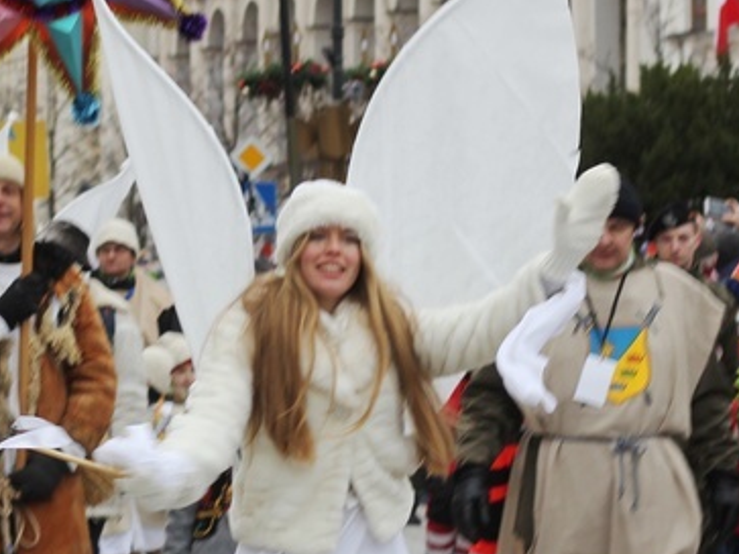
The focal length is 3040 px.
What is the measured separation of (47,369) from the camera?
9.37 m

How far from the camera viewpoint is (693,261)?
1314 cm

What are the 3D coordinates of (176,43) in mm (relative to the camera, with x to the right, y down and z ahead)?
(-4913, -5921, 77518)

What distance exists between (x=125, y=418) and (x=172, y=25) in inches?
102

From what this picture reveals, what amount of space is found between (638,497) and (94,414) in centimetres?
177

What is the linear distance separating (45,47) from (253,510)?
120 inches

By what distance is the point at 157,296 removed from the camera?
1704cm

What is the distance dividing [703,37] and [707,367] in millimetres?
50257

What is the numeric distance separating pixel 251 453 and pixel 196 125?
3.05 feet

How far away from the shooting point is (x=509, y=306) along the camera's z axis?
6696 mm

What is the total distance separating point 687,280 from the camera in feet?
29.4

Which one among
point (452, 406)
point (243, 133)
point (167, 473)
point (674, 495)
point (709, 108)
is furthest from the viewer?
point (243, 133)

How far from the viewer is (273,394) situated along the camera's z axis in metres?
6.70

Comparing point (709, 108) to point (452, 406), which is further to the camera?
point (709, 108)

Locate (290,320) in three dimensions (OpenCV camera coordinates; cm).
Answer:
(-18, 10, 671)

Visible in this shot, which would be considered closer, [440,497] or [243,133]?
[440,497]

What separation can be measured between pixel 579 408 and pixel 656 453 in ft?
0.85

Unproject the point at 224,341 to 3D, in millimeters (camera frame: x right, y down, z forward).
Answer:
(-320, 142, 6743)

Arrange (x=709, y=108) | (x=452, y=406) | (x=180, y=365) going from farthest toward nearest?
(x=709, y=108), (x=180, y=365), (x=452, y=406)

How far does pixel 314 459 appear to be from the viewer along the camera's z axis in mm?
6721

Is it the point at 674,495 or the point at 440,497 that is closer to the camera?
the point at 674,495

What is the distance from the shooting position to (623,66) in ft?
214

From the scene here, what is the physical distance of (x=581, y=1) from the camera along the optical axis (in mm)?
66052
